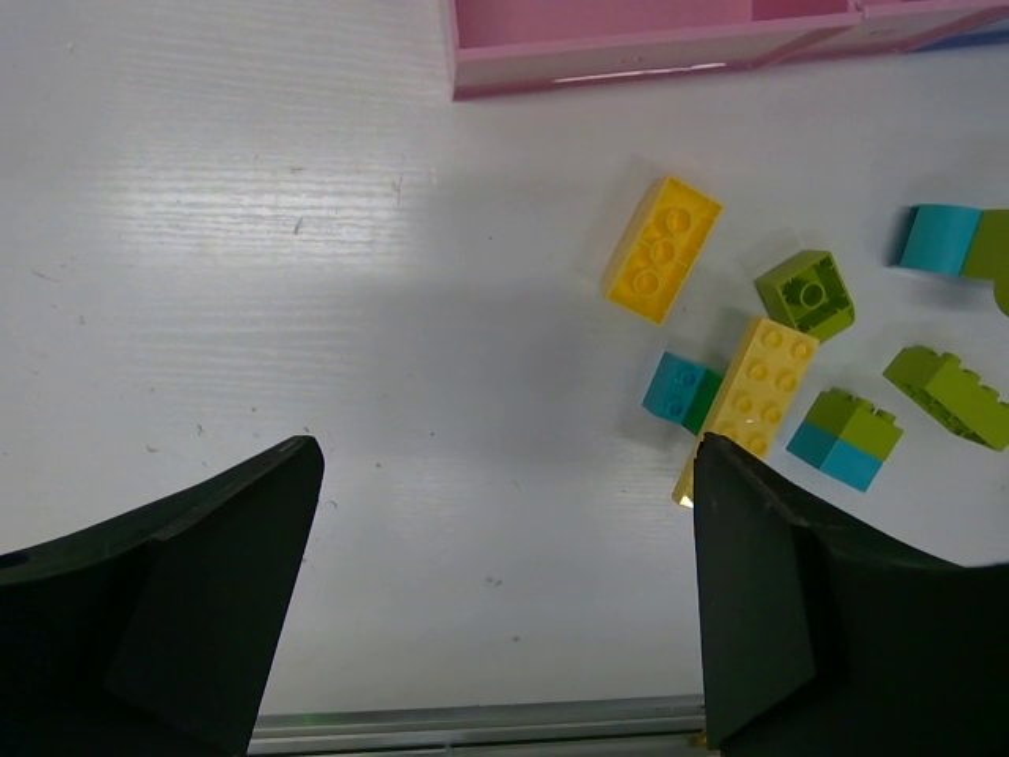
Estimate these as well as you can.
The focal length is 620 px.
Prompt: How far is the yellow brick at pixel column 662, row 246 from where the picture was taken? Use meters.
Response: 0.287 m

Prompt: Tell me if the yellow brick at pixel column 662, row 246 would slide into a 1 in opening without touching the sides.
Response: Nope

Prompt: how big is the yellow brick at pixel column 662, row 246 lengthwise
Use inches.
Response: 2.5 in

